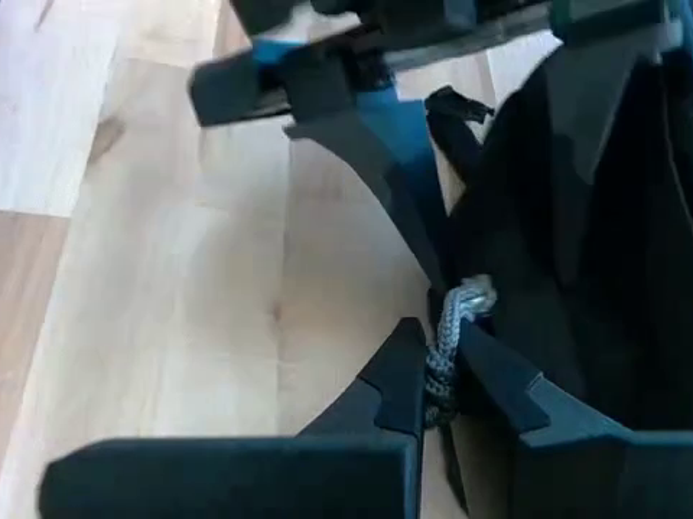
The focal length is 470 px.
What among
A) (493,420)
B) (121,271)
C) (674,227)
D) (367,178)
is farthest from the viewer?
(121,271)

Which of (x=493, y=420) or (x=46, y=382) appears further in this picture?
(x=46, y=382)

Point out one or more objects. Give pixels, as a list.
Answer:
- grey pull cord (443, 349)

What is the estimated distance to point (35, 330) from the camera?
183 millimetres

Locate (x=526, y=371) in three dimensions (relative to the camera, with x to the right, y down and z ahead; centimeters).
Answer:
(2.9, 1.8, 7.4)

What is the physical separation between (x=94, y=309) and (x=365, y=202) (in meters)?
0.129

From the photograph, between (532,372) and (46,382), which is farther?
(46,382)

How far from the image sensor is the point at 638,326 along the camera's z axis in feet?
0.428

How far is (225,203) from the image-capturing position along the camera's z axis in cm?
22.4

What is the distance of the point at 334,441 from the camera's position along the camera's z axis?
35mm

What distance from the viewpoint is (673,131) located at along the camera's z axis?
126mm

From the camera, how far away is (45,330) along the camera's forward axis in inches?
7.22

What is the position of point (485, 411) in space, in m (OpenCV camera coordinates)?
(0.021, 0.022, 0.067)

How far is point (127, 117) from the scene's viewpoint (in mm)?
231

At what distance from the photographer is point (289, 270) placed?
216 millimetres

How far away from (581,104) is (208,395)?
163mm

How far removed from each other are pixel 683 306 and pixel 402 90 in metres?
0.207

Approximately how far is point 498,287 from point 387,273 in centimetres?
8.6
